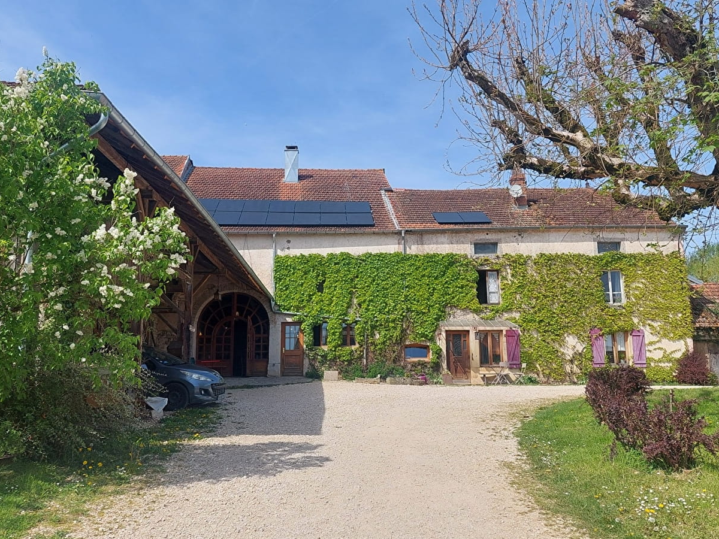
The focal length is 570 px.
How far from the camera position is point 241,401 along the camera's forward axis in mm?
12497

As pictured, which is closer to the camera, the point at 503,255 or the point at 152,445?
the point at 152,445

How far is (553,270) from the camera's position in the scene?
2025cm

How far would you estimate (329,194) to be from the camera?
903 inches

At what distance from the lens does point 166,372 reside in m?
10.7

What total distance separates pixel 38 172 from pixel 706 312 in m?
22.2

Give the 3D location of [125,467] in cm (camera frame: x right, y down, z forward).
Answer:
(-261, 221, 623)

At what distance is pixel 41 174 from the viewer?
531 cm

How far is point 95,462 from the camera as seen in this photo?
6.21 metres

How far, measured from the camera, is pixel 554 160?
7.31 metres

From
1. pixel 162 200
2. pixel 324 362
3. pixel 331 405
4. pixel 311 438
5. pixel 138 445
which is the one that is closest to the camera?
pixel 138 445

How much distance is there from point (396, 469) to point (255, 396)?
764 centimetres

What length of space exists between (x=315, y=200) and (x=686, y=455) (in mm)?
17820

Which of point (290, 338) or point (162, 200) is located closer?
point (162, 200)

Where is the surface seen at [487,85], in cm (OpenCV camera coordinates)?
(162, -234, 726)

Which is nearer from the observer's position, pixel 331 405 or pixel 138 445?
pixel 138 445

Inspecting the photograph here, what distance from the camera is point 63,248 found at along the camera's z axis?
5.22 meters

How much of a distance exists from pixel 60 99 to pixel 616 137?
243 inches

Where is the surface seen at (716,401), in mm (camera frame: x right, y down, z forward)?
(6079, 2254, 9836)

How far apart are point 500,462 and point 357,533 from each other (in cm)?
314

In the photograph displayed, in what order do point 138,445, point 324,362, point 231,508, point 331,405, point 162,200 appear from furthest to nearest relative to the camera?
point 324,362
point 331,405
point 162,200
point 138,445
point 231,508

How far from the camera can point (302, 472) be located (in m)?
6.35

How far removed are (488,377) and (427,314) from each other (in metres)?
2.95
